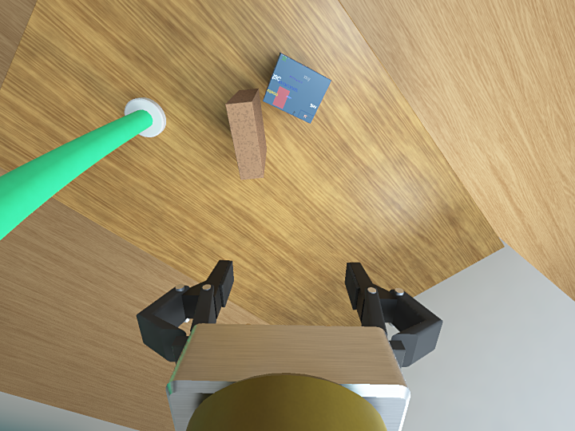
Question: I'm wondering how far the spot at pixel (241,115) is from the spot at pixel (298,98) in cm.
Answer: roughly 11.0 cm

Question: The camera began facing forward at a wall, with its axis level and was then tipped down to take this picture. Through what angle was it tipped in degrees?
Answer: roughly 58 degrees

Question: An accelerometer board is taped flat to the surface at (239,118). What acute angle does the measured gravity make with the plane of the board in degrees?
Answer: roughly 90 degrees

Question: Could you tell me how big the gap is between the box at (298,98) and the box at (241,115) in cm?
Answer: roughly 2.1 cm

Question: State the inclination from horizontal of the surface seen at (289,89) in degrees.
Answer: roughly 0 degrees

